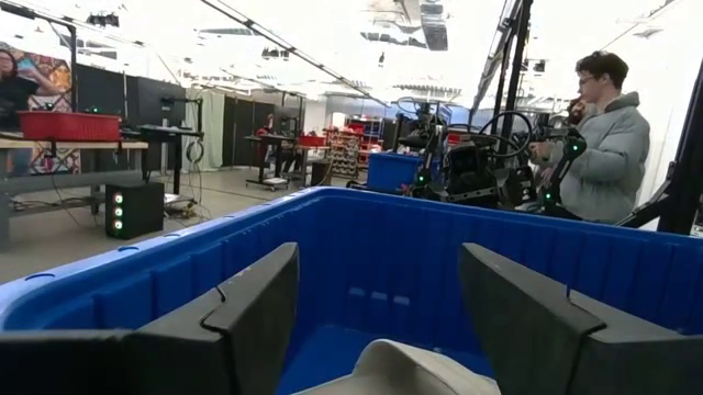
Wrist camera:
Is the grey slide on the gripper's right or left side? Answer in a sentence. I'm going with right.
Work out how far the gripper fingertips are from the bin seen at [379, 283]. Tell me briefly. About 40.4 centimeters from the bin seen at [379, 283].
Along the approach direction, how far is the grey slide past the fingertips? Tell me briefly. Looks like 10.8 centimeters.
For the tool to point directly at the grey slide, does it move up or down in the camera picture? Tell me briefly. Down in the wrist-cam view.
